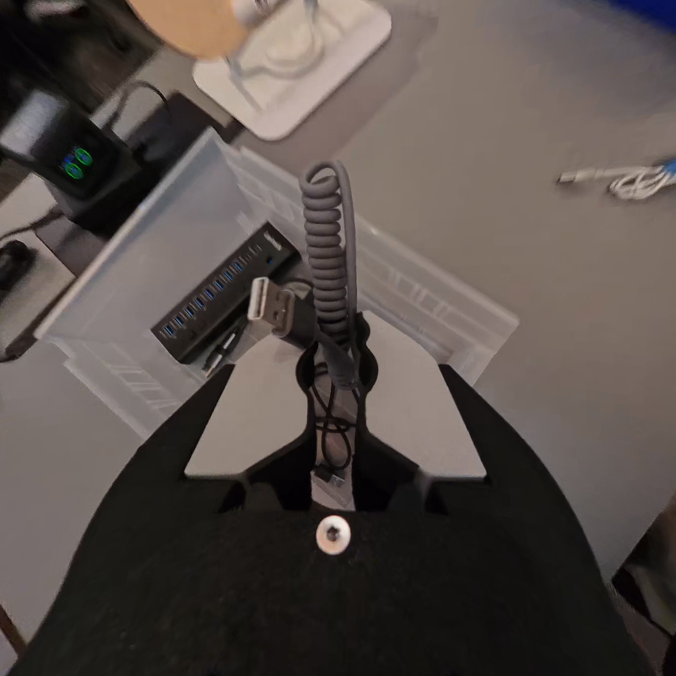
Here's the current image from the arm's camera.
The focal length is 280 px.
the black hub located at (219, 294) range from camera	0.288m
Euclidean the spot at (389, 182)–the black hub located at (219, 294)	0.225m
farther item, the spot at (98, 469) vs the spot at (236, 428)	the spot at (98, 469)
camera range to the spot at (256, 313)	0.079m
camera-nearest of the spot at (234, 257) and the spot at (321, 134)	the spot at (234, 257)
